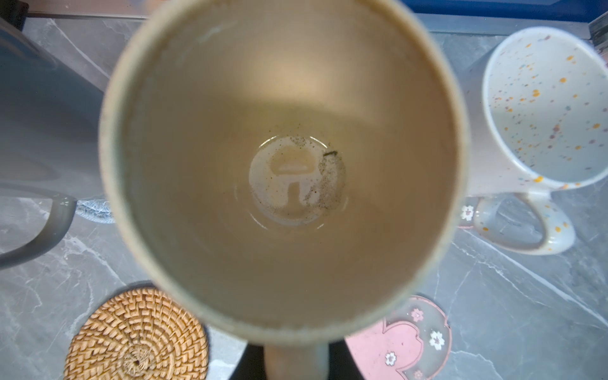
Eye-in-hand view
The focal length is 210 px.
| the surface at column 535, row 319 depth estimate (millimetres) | 204 |
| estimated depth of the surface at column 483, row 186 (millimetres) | 142 |
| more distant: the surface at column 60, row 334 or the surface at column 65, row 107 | surface at column 60, row 334 |
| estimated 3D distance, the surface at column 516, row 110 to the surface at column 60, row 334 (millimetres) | 406 |
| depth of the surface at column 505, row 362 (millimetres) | 197 |
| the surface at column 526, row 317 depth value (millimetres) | 203 |
